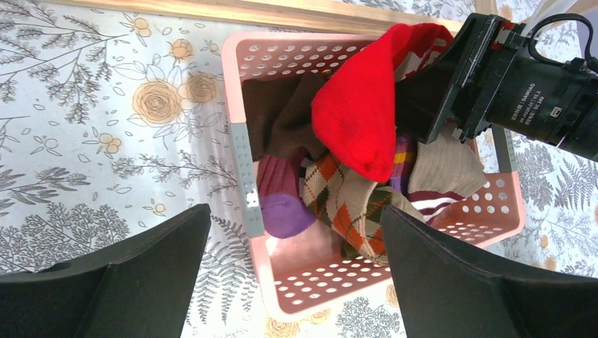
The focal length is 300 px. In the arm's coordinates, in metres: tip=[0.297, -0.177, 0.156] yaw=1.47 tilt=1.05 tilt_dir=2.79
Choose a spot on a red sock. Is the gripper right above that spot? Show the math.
Red sock: at (354, 100)
Going straight down, the gripper lands at: (259, 209)
Error right in the picture ≈ 0.057 m
Error up in the picture ≈ 0.076 m
Picture right, in the arm's axes = (cos(yaw), sin(yaw)) = (cos(1.47), sin(1.47)) = (0.101, 0.995)
Picture up, in the arm's axes = (-sin(yaw), cos(yaw)) = (-0.995, 0.101)
Move = error right × picture right + error up × picture up = 0.057 × (0.101, 0.995) + 0.076 × (-0.995, 0.101) = (-0.070, 0.064) m
New position = tip + move = (0.297, -0.177) + (-0.070, 0.064) = (0.227, -0.113) m
Distance to move = √((-0.070)² + 0.064²) = 0.095 m
Lined up (within 0.02 m)? 0.095 ≥ 0.02, so no
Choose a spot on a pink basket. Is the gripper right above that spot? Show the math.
Pink basket: at (308, 279)
Going straight down, the gripper lands at: (259, 209)
Error right in the picture ≈ 0.061 m
Error up in the picture ≈ -0.062 m
Picture right, in the arm's axes = (cos(yaw), sin(yaw)) = (cos(1.47), sin(1.47)) = (0.101, 0.995)
Picture up, in the arm's axes = (-sin(yaw), cos(yaw)) = (-0.995, 0.101)
Move = error right × picture right + error up × picture up = 0.061 × (0.101, 0.995) + (-0.062) × (-0.995, 0.101) = (0.068, 0.054) m
New position = tip + move = (0.297, -0.177) + (0.068, 0.054) = (0.365, -0.123) m
Distance to move = √(0.068² + 0.054²) = 0.087 m
Lined up (within 0.02 m)? 0.087 ≥ 0.02, so no
